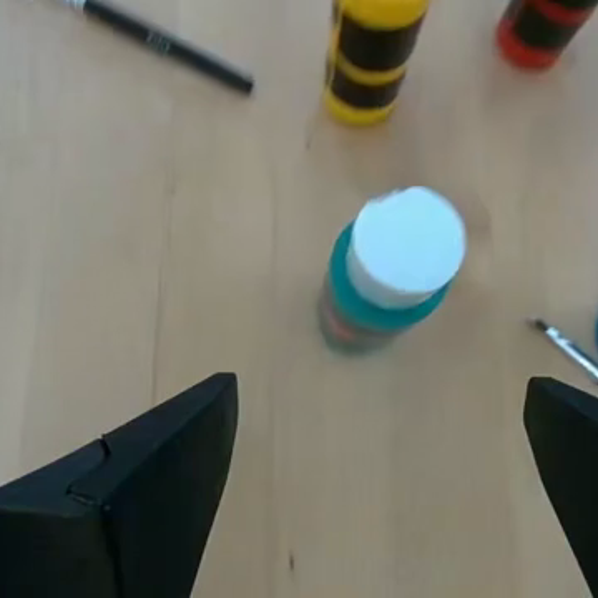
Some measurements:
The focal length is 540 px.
What is the Euclidean distance from the gripper fingertips to the teal pot at (396, 274)? Reply in plain English. Answer: It's 1.2 inches.
